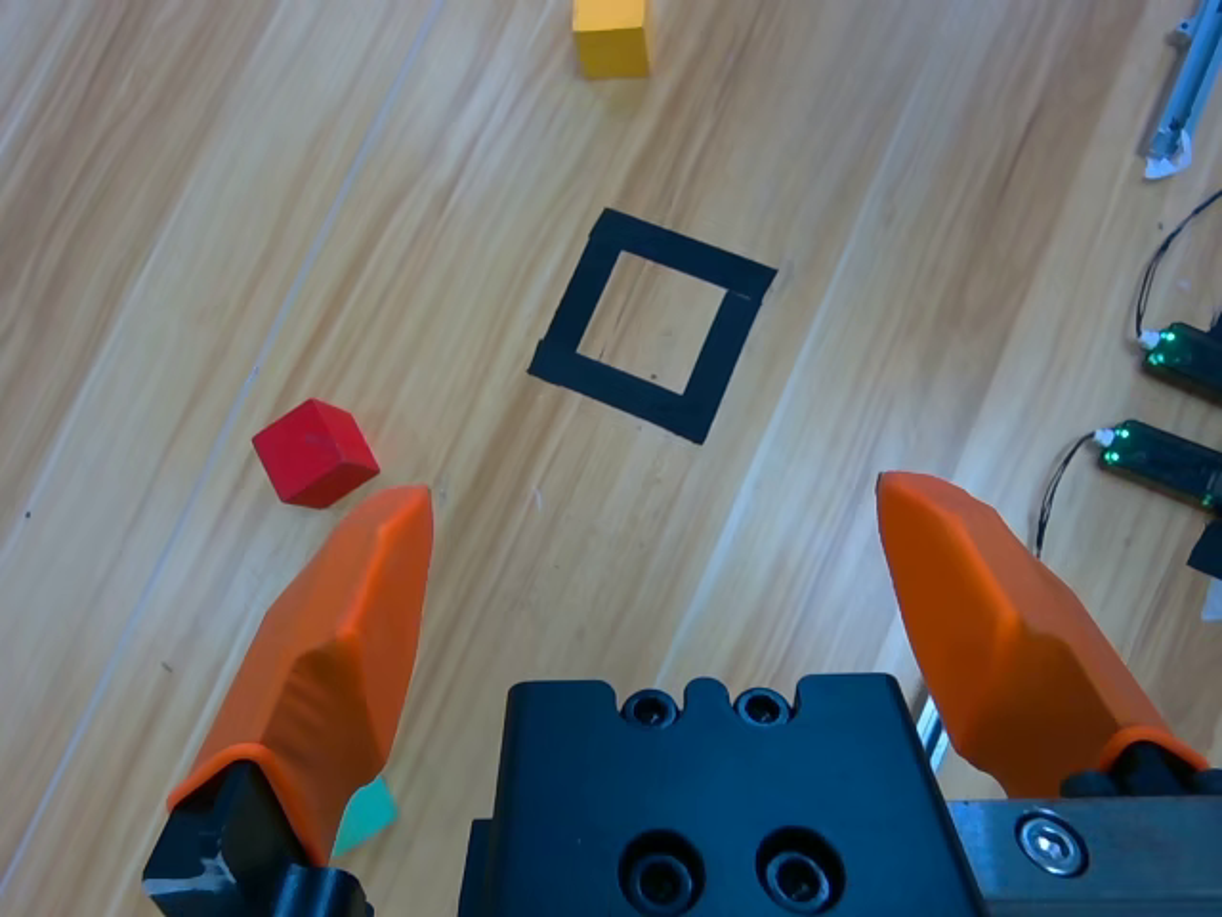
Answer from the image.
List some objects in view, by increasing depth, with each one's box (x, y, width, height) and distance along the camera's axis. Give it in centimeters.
1. black tape square: [1188, 520, 34, 59]; 34.1 cm
2. green block: [332, 776, 65, 82]; 37.5 cm
3. red cube: [252, 399, 128, 109]; 37.8 cm
4. black tape square: [527, 208, 250, 235]; 39.1 cm
5. yellow cube: [573, 0, 78, 80]; 39.6 cm

